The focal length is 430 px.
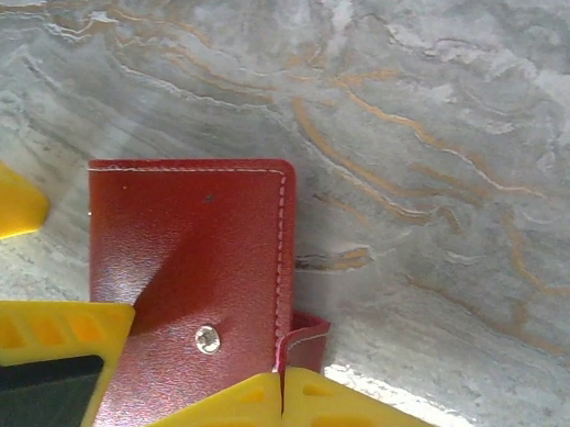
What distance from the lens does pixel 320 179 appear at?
12.9 centimetres

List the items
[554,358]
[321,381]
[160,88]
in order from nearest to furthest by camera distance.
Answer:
[321,381]
[554,358]
[160,88]

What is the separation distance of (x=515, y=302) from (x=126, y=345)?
0.118 meters

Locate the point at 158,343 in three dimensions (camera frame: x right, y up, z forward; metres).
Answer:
(-0.040, -0.041, 0.133)

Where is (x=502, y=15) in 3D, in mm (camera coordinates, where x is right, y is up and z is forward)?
(55, 50, 111)

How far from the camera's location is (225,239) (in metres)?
0.122

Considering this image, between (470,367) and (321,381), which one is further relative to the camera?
(470,367)

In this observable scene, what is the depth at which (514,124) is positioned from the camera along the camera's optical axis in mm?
111

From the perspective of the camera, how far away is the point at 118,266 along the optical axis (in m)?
0.138

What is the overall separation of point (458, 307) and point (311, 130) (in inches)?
2.60

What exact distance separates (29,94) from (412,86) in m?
0.141

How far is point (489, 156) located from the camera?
11.4 centimetres

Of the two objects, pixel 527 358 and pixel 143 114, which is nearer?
pixel 527 358

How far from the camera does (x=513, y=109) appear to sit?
0.111 m

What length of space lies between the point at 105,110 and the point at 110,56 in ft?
0.061

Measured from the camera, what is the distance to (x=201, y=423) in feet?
0.228

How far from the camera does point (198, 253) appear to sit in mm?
125

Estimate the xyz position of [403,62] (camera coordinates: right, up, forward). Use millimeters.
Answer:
(32, 41, 119)

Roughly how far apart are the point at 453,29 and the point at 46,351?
0.424ft

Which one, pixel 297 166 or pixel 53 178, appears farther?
pixel 53 178

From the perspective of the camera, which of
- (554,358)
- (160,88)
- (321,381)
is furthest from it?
(160,88)

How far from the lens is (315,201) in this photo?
0.130 meters

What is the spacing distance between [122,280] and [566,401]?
0.437 feet
